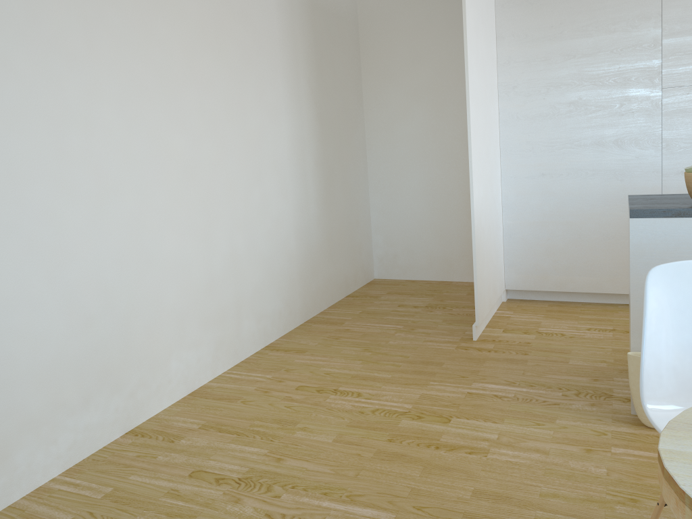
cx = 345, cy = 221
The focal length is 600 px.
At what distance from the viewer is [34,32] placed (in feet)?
8.11

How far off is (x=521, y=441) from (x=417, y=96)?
351 cm

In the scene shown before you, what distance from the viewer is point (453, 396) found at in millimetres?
3070

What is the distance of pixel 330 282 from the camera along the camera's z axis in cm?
497

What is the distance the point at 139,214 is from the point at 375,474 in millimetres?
1674

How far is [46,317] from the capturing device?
99.1 inches

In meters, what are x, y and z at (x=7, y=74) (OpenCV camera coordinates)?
(-1.34, -0.58, 2.37)

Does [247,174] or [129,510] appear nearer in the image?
[129,510]

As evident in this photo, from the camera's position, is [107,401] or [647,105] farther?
[647,105]

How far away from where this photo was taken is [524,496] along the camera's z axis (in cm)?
219

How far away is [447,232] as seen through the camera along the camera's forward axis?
18.0ft

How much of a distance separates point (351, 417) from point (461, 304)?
2.06 metres

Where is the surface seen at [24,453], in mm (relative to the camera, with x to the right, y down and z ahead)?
(-1299, 935, 2418)

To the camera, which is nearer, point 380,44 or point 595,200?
point 595,200

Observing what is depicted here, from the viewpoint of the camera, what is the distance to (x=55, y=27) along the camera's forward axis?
8.42 feet

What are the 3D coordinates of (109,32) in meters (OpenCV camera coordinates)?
(-1.12, -0.90, 2.84)

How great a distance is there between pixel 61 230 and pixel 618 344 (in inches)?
124

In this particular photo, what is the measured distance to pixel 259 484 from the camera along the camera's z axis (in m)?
2.38

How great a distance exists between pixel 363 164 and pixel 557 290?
2088 mm

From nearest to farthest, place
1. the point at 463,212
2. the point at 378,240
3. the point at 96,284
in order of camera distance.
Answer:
the point at 96,284 → the point at 463,212 → the point at 378,240

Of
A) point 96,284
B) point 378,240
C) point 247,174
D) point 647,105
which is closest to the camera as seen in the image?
point 96,284

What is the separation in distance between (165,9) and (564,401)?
2873mm

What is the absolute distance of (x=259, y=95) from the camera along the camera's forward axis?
4.02 meters
